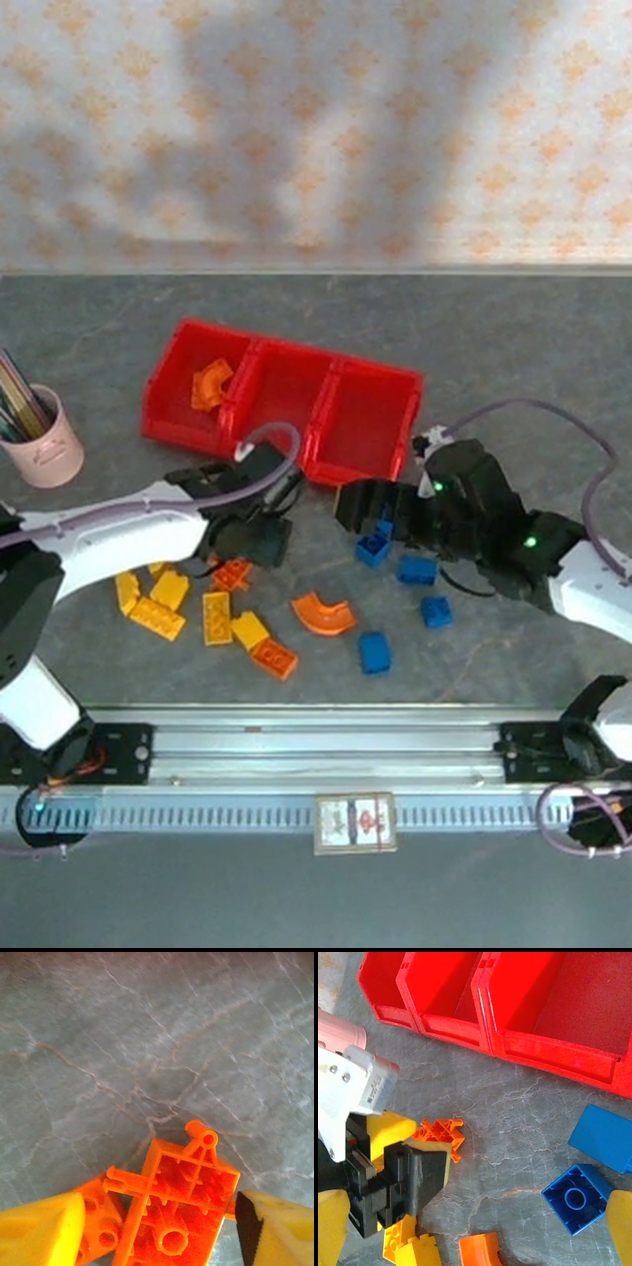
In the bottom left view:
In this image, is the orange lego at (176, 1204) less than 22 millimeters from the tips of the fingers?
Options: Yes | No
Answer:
Yes
